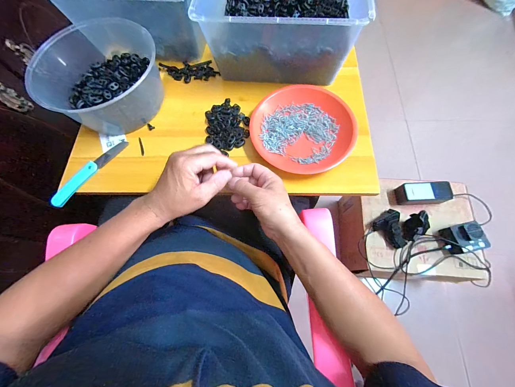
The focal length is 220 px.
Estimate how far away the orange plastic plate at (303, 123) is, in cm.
43.7
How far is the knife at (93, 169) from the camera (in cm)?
42.6
